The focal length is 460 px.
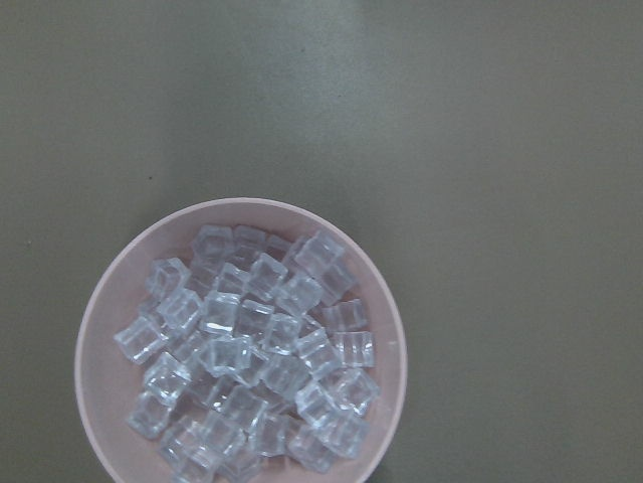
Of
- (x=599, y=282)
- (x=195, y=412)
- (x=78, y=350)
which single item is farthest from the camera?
(x=599, y=282)

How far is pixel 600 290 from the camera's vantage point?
38.7cm

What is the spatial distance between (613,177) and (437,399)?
0.800 ft

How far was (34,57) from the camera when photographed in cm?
41.2

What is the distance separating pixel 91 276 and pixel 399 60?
1.059 ft

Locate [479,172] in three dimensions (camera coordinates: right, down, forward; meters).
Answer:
(0.135, -0.058, 0.401)

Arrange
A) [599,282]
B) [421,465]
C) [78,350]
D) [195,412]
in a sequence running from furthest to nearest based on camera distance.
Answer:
[599,282]
[421,465]
[195,412]
[78,350]

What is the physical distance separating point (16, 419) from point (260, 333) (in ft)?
0.724

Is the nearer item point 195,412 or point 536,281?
point 195,412

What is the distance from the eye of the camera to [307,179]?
1.306 feet

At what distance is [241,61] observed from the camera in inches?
16.29

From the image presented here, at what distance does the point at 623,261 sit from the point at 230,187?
33.8 cm

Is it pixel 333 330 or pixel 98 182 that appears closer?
pixel 333 330

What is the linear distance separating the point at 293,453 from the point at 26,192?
12.11 inches

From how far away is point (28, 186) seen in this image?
0.395 m

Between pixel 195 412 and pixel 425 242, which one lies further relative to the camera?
pixel 425 242

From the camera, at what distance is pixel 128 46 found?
41.5 centimetres

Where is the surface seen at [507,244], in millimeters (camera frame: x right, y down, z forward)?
(156, 3, 392)

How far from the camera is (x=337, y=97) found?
1.344ft

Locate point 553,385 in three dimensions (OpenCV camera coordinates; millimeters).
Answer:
(186, 118, 375)

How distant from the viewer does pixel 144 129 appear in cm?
40.4

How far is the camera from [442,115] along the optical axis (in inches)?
16.06

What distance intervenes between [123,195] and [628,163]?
0.437 meters
